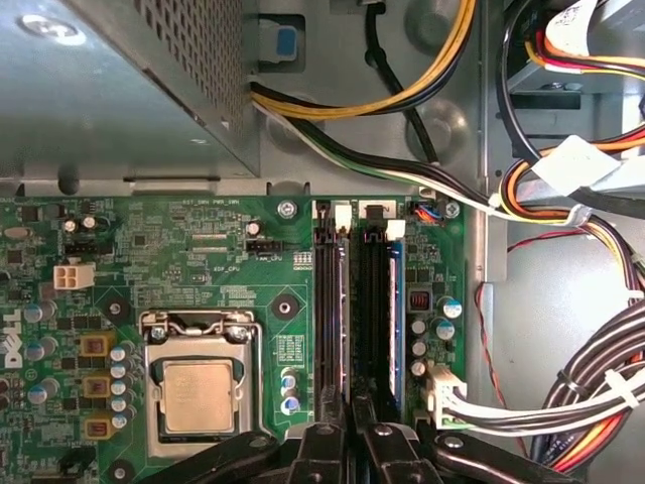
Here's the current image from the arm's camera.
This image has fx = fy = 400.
Q1. Jaw opening for the processor seen at (200, 394)? I need it in cm. Return JSON.
A1. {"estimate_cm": 3.1}

Q2. Which is further off, the processor seen at (200, 394) or the metal power supply box seen at (132, 91)? Return JSON.
A2. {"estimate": "processor"}

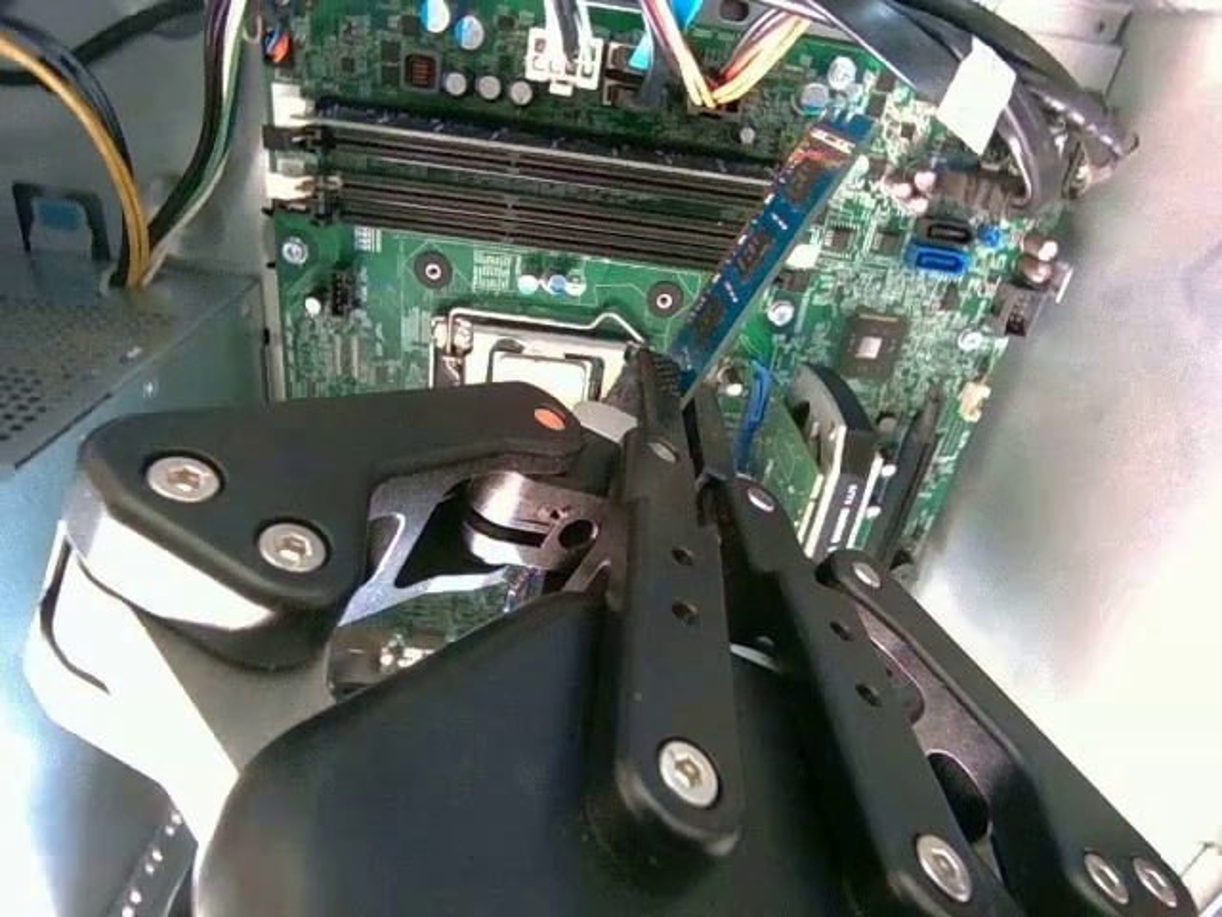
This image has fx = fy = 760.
Q3. Which is further off, the green motherboard seen at (575, 289) or the ram seen at (776, 237)? Return JSON.
A3. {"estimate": "green motherboard"}

